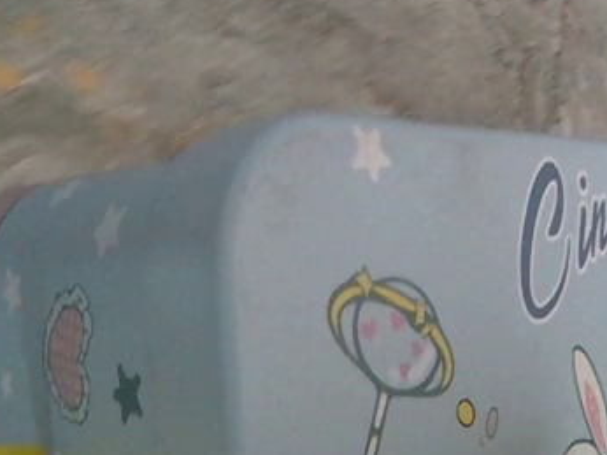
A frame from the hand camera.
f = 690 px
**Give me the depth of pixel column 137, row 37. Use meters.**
0.138

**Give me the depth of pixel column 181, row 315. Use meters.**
0.070

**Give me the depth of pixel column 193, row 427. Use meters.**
0.069

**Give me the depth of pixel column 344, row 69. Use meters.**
0.177

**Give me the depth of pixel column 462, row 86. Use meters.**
0.215

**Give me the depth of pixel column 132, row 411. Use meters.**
0.078

